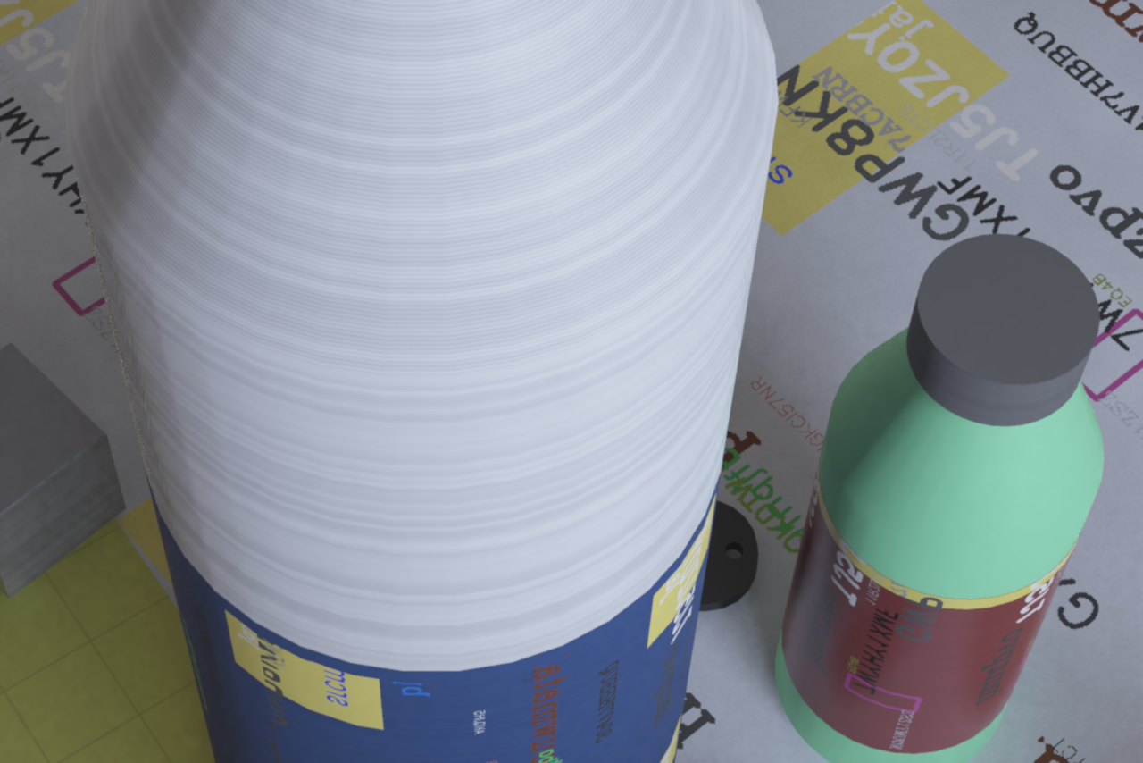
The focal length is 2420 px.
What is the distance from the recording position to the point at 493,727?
360 millimetres

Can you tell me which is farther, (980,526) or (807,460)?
(807,460)

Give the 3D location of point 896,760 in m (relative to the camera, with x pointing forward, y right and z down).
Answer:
(0.493, 0.066, 0.077)

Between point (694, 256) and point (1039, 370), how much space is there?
4.90 inches

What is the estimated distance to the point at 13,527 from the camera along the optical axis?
0.50 meters

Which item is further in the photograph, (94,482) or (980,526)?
(94,482)

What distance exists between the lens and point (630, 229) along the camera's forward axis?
276 mm

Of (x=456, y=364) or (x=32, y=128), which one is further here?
(x=32, y=128)

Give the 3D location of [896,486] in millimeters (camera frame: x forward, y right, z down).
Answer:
(418, 56, 18)

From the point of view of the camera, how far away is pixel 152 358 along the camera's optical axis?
0.30 m

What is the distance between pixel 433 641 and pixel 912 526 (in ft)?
0.38

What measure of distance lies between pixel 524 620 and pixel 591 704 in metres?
0.04

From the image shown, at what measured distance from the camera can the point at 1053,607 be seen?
525 millimetres

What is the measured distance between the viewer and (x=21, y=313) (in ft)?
1.83

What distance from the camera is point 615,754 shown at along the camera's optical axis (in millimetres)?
393

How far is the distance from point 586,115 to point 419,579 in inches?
3.09

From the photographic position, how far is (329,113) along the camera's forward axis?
261 millimetres
